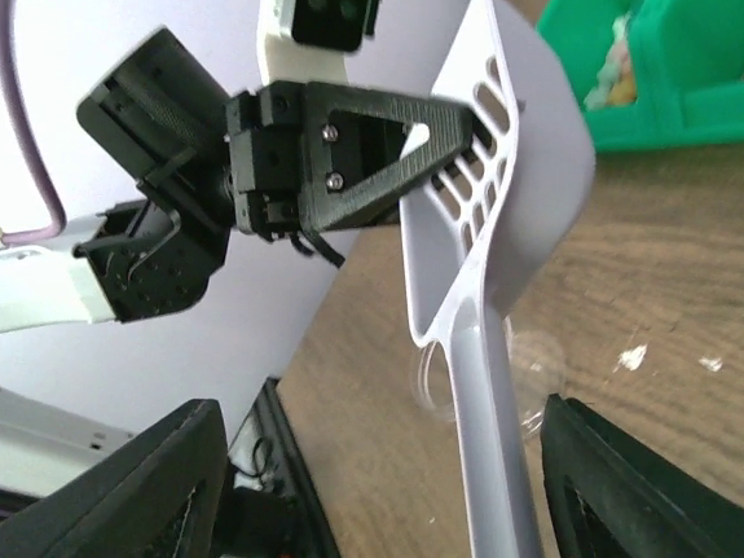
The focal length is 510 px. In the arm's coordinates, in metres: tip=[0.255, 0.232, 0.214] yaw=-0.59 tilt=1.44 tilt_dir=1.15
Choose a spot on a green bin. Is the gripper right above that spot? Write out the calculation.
Green bin: pixel (703, 13)
Where the gripper would land: (475, 470)
Gap right in the image: about 0.125 m
Gap up in the image: about 0.253 m
Image right, in the arm's axes = (cos(yaw), sin(yaw)) = (cos(-0.59), sin(-0.59)) = (0.831, -0.556)
Image up, in the arm's axes = (-sin(yaw), cos(yaw)) = (0.556, 0.831)
Move = gap right * image right + gap up * image up = 0.125 * (0.831, -0.556) + 0.253 * (0.556, 0.831) = (0.245, 0.141) m
Target = tip + move = (0.255, 0.232) + (0.245, 0.141) = (0.500, 0.373) m
Distance to move = sqrt(0.245^2 + 0.141^2) = 0.283 m
Lined up (within 0.02 m)? 0.283 >= 0.02, so no
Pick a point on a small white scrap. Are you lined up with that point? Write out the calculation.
Small white scrap: pixel (714, 364)
Where the gripper would land: (475, 470)
Gap right in the image: about 0.011 m
Gap up in the image: about 0.109 m
Image right, in the arm's axes = (cos(yaw), sin(yaw)) = (cos(-0.59), sin(-0.59)) = (0.831, -0.556)
Image up, in the arm's axes = (-sin(yaw), cos(yaw)) = (0.556, 0.831)
Move = gap right * image right + gap up * image up = 0.011 * (0.831, -0.556) + 0.109 * (0.556, 0.831) = (0.070, 0.084) m
Target = tip + move = (0.255, 0.232) + (0.070, 0.084) = (0.325, 0.316) m
Distance to move = sqrt(0.070^2 + 0.084^2) = 0.109 m
Lined up (within 0.02 m)? 0.109 >= 0.02, so no
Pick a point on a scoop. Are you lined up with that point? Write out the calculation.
Scoop: pixel (472, 289)
Where the gripper would land: (475, 470)
Gap right in the image: about 0.015 m
Gap up in the image: about 0.037 m
Image right, in the arm's axes = (cos(yaw), sin(yaw)) = (cos(-0.59), sin(-0.59)) = (0.831, -0.556)
Image up, in the arm's axes = (-sin(yaw), cos(yaw)) = (0.556, 0.831)
Move = gap right * image right + gap up * image up = 0.015 * (0.831, -0.556) + 0.037 * (0.556, 0.831) = (0.033, 0.022) m
Target = tip + move = (0.255, 0.232) + (0.033, 0.022) = (0.288, 0.254) m
Distance to move = sqrt(0.033^2 + 0.022^2) = 0.040 m
Lined up (within 0.02 m)? 0.040 >= 0.02, so no
